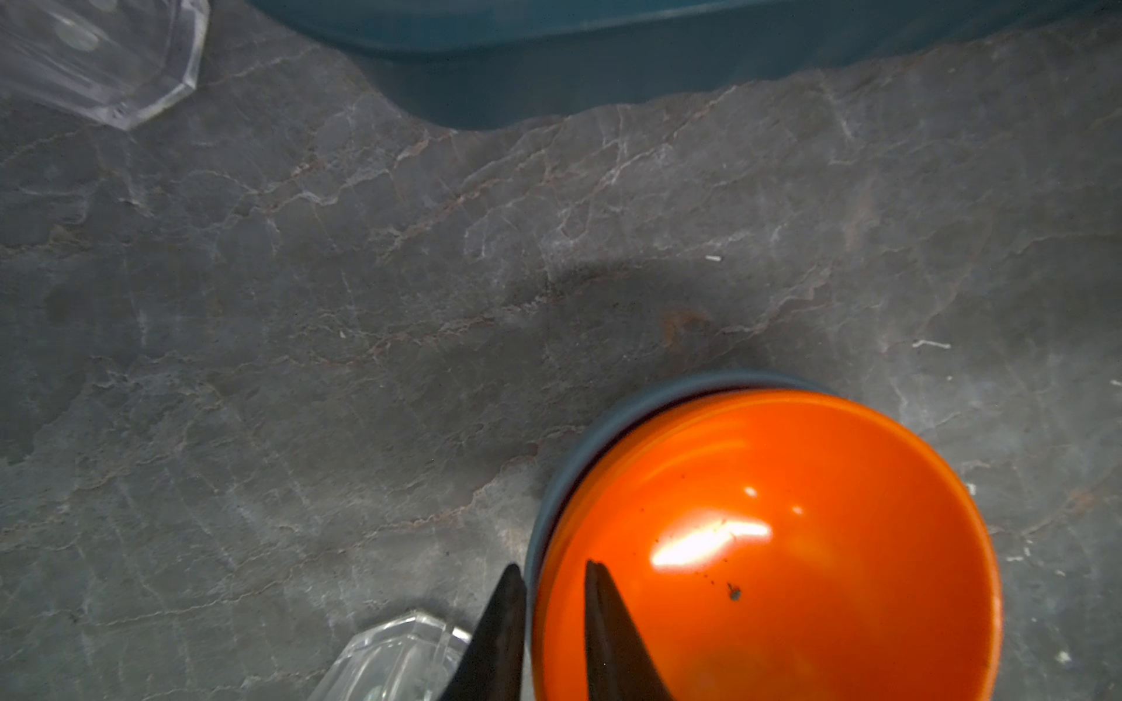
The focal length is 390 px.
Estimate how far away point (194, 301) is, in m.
0.137
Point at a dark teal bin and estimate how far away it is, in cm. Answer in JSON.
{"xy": [422, 47], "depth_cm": 6.6}
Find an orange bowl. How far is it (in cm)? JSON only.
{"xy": [785, 531], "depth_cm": 12.7}
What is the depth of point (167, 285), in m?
0.136
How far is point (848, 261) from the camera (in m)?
0.146
